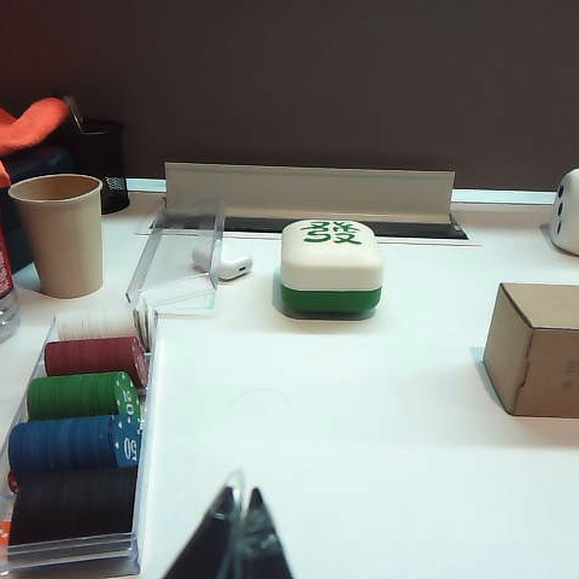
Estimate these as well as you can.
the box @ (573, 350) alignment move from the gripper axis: Right 18.2 centimetres, down 11.9 centimetres
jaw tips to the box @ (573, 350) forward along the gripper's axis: 21.8 centimetres
